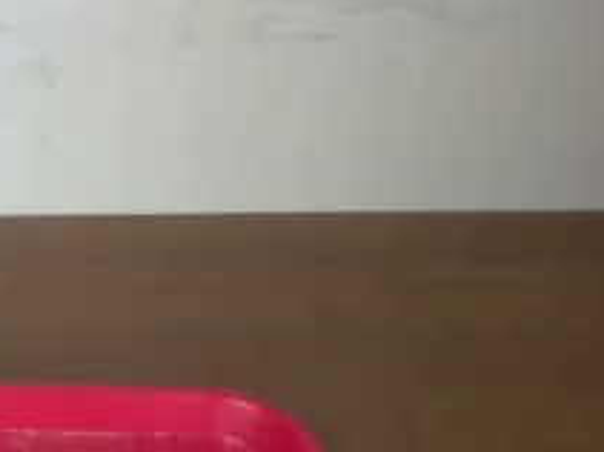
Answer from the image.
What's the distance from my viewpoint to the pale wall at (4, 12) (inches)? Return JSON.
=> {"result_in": 22.1}
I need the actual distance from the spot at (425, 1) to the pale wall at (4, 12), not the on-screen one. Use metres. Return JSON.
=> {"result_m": 0.252}
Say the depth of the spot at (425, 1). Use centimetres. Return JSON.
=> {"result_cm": 60.3}
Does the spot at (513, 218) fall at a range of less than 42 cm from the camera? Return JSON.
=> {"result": false}
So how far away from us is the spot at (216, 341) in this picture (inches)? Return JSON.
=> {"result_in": 19.0}
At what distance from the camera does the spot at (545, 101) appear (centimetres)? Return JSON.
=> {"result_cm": 64.1}
